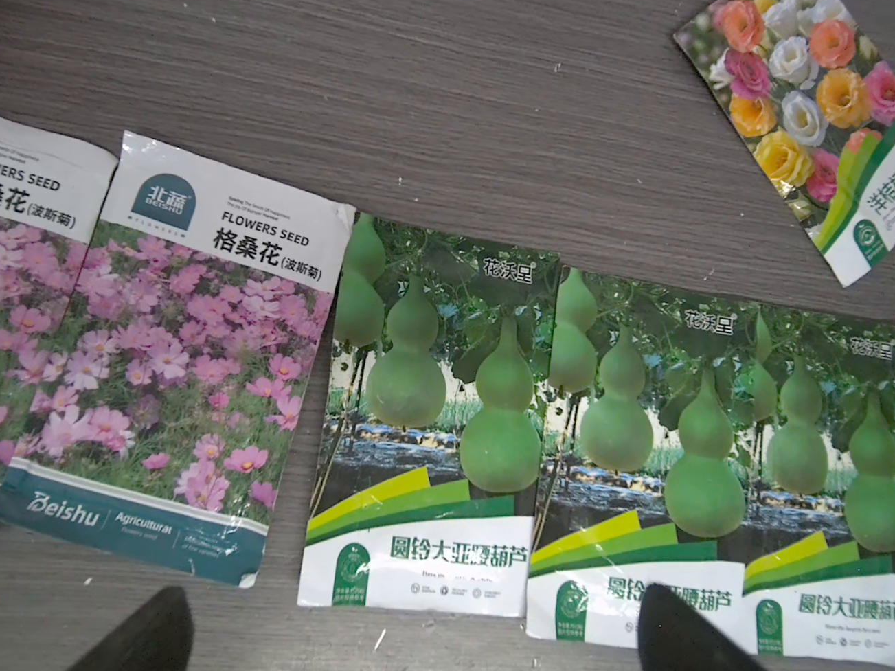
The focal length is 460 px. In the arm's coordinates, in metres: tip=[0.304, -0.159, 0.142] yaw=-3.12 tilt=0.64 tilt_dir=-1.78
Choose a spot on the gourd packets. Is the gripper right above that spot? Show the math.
Gourd packets: at (433, 422)
Where the gripper would land: (362, 511)
Offset right in the picture ≈ 0.033 m
Offset up in the picture ≈ 0.038 m
Picture right, in the arm's axes = (cos(yaw), sin(yaw)) = (cos(-3.12), sin(-3.12)) = (-1.000, -0.022)
Picture up, in the arm's axes = (-sin(yaw), cos(yaw)) = (0.022, -1.000)
Move = offset right × picture right + offset up × picture up = 0.033 × (-1.000, -0.022) + 0.038 × (0.022, -1.000) = (-0.032, -0.039) m
Goal = tip + move = (0.304, -0.159) + (-0.032, -0.039) = (0.272, -0.198) m
Distance to move = √((-0.032)² + (-0.039)²) = 0.050 m
Lined up (within 0.02 m)? 0.050 ≥ 0.02, so no
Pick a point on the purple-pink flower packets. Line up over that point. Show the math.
Purple-pink flower packets: at (190, 357)
Where the gripper would land: (362, 511)
Offset right in the picture ≈ -0.080 m
Offset up in the picture ≈ 0.066 m
Picture right, in the arm's axes = (cos(yaw), sin(yaw)) = (cos(-3.12), sin(-3.12)) = (-1.000, -0.022)
Picture up, in the arm's axes = (-sin(yaw), cos(yaw)) = (0.022, -1.000)
Move = offset right × picture right + offset up × picture up = -0.080 × (-1.000, -0.022) + 0.066 × (0.022, -1.000) = (0.081, -0.064) m
Goal = tip + move = (0.304, -0.159) + (0.081, -0.064) = (0.385, -0.223) m
Distance to move = √(0.081² + (-0.064)²) = 0.103 m
Lined up already (within 0.02 m)? 0.103 ≥ 0.02, so no
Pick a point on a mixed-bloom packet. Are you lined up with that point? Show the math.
Mixed-bloom packet: at (810, 114)
Where the gripper would land: (362, 511)
Offset right in the picture ≈ 0.264 m
Offset up in the picture ≈ 0.208 m
Picture right, in the arm's axes = (cos(yaw), sin(yaw)) = (cos(-3.12), sin(-3.12)) = (-1.000, -0.022)
Picture up, in the arm's axes = (-sin(yaw), cos(yaw)) = (0.022, -1.000)
Move = offset right × picture right + offset up × picture up = 0.264 × (-1.000, -0.022) + 0.208 × (0.022, -1.000) = (-0.259, -0.214) m
Goal = tip + move = (0.304, -0.159) + (-0.259, -0.214) = (0.045, -0.373) m
Distance to move = √((-0.259)² + (-0.214)²) = 0.336 m
Lined up (within 0.02 m)? 0.336 ≥ 0.02, so no
